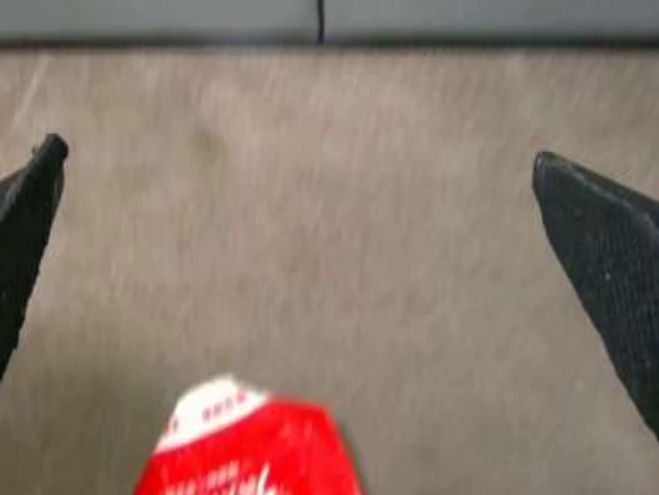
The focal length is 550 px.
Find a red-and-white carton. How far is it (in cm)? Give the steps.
Position in the image: (248, 462)
Edges: (151, 453), (350, 453)
Apparent span = 350 - 151 = 199 px
Actual span ≈ 13.5 cm
Depth = focal length · actual span / apparent span = 550 · 13.5 / 199 = 37.3 cm
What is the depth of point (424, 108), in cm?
59.0
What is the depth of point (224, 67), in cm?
67.3
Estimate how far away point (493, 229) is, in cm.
49.0
